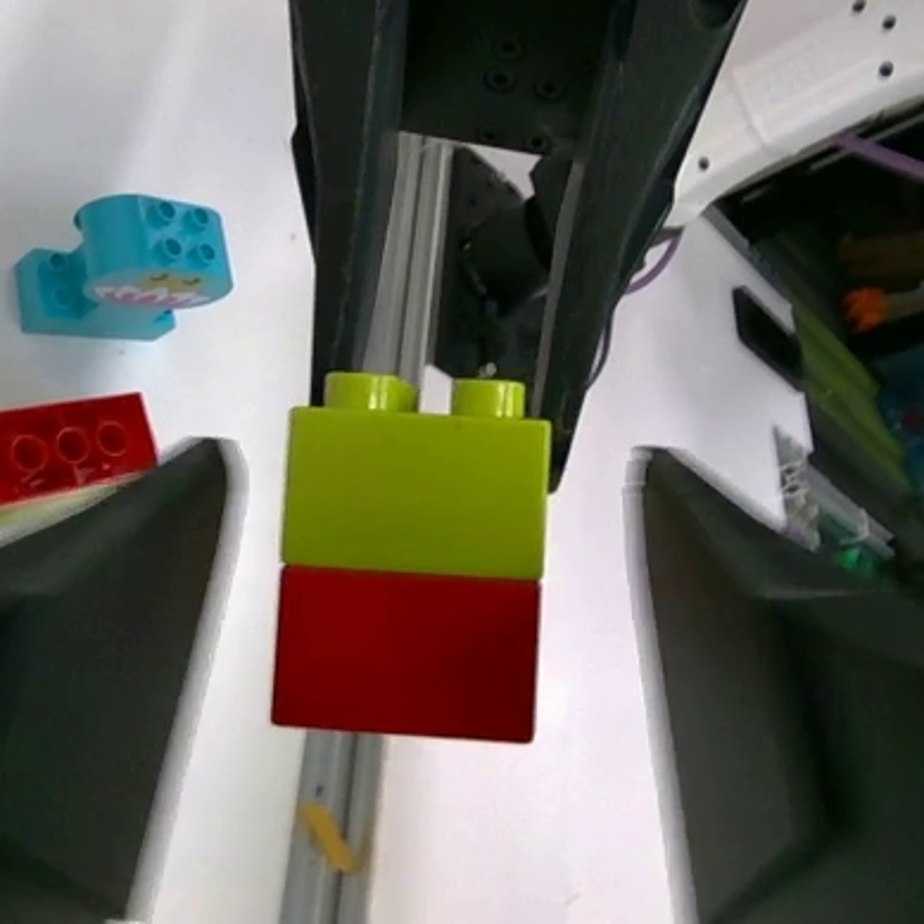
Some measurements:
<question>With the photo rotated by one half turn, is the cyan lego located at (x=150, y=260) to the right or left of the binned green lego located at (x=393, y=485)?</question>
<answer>right</answer>
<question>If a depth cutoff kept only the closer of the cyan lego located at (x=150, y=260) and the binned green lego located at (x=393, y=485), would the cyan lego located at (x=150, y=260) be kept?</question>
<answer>no</answer>
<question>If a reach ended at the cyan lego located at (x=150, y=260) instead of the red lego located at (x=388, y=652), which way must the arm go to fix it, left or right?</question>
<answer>right</answer>
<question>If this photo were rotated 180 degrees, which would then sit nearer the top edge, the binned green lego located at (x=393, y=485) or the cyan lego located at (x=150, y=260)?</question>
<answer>the binned green lego</answer>
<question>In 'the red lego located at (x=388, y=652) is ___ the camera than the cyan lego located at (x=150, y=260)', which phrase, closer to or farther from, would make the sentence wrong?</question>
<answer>farther from</answer>
